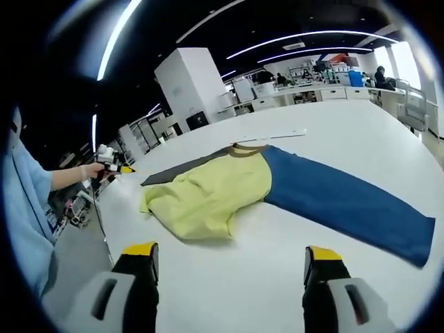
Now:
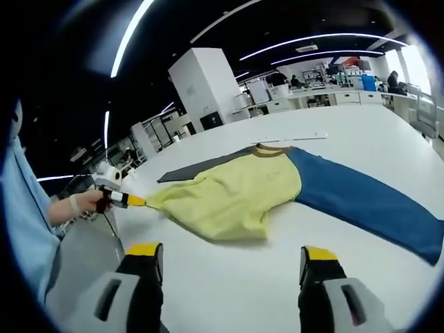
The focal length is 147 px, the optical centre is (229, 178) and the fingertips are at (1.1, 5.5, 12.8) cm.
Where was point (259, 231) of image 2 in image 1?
[221, 231]
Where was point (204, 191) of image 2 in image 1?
[181, 192]
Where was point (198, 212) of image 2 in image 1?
[174, 213]
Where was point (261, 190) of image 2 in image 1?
[232, 190]
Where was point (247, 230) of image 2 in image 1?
[209, 230]
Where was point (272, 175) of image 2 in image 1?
[245, 175]
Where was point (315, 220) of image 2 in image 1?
[282, 221]
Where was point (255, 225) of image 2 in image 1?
[217, 225]
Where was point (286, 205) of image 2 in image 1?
[255, 205]
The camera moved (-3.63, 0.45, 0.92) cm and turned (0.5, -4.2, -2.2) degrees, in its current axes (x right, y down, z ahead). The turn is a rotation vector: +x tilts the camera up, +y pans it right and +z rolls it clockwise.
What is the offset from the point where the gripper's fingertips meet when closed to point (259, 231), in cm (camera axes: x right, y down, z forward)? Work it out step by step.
Match in image 1: (221, 231)
Lens distortion: too large to triangulate
Estimated depth ≈ 18.1 cm
Right of the camera ≈ 4.0 cm
Down from the camera ≈ 6.9 cm
Offset = (right, down, depth) − fingertips = (4.0, 6.9, 18.1) − (1.1, 5.5, 12.8) = (2.9, 1.4, 5.3) cm
Is that point where the fingertips would close? no
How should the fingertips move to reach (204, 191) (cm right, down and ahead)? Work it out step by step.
Match in image 1: (181, 192)
Lens distortion: too large to triangulate
Estimated depth ≈ 36.4 cm
Right of the camera = (x − centre x) × depth ÷ focal length = (204 − 229) × 36.4 ÷ 147 = -6.2 cm
Down from the camera = (y − centre y) × depth ÷ focal length = (191 − 178) × 36.4 ÷ 147 = 3.2 cm
Offset = (right, down, depth) − fingertips = (-6.2, 3.2, 36.4) − (1.1, 5.5, 12.8) = (-7.3, -2.3, 23.6) cm
Is that point where the fingertips would close? no
